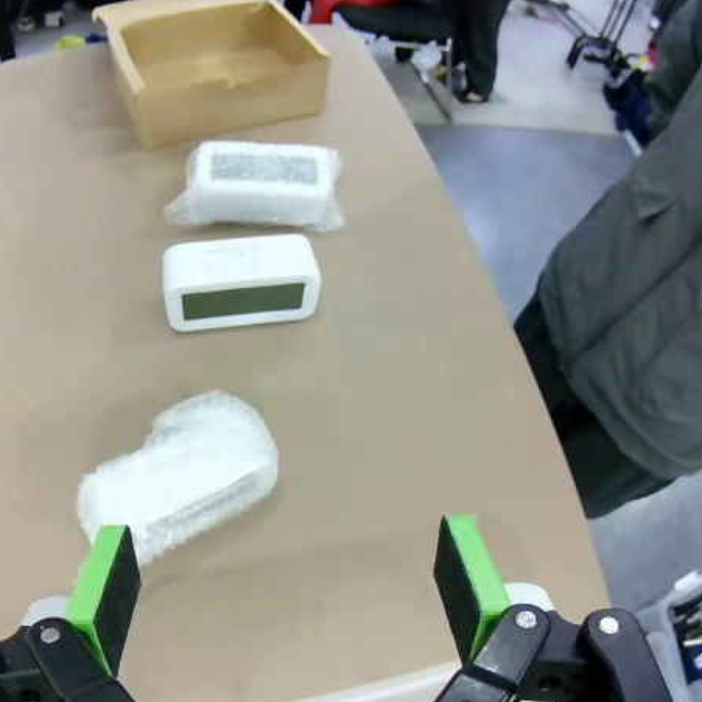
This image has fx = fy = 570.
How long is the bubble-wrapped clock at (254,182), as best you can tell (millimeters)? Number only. 151
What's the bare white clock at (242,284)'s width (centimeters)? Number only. 8.1
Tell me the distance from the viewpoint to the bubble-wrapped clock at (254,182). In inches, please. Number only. 21.4
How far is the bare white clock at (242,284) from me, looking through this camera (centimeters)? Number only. 47.2
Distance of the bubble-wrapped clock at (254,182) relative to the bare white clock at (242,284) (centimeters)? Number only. 13.6
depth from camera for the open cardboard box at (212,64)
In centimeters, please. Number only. 73.1
